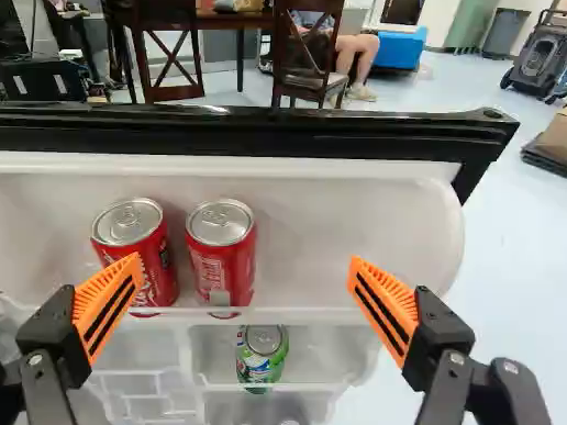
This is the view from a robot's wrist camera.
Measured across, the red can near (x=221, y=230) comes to 5.0 centimetres.
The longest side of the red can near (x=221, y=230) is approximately 9.1 centimetres.
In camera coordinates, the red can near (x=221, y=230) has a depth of 19.8 centimetres.
